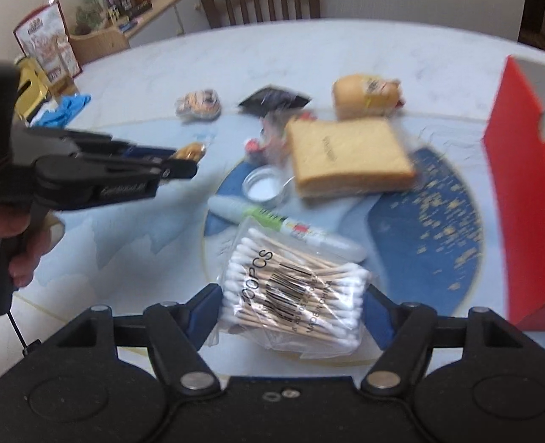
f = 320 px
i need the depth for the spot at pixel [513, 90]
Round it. 18 centimeters.
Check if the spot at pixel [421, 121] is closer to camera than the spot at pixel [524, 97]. No.
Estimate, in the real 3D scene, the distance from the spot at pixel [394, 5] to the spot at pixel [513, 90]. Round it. 103 centimeters.
